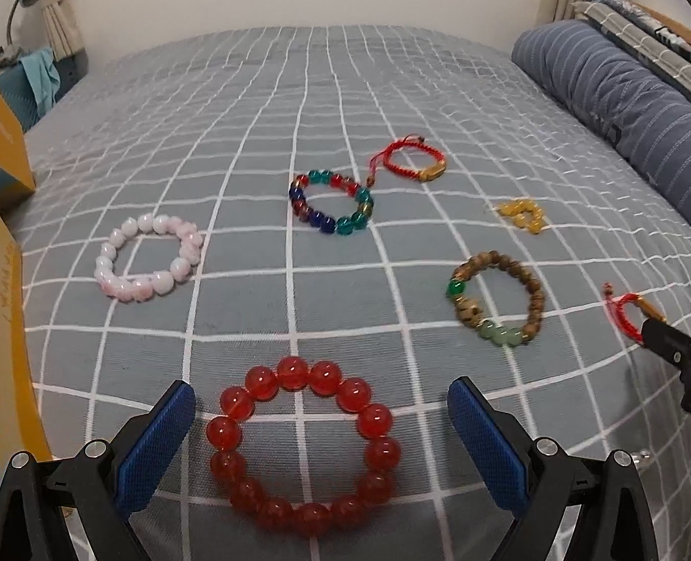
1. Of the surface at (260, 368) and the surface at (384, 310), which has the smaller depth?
The surface at (260, 368).
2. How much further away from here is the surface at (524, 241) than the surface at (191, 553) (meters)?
0.116 meters.
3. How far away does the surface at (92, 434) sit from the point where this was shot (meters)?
0.091 meters.
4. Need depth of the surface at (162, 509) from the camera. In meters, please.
0.081 meters.
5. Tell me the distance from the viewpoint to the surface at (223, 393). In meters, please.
0.112 meters.
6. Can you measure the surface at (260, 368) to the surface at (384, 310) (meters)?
0.061 meters.
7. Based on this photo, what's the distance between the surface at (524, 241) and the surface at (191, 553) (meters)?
0.248 meters.
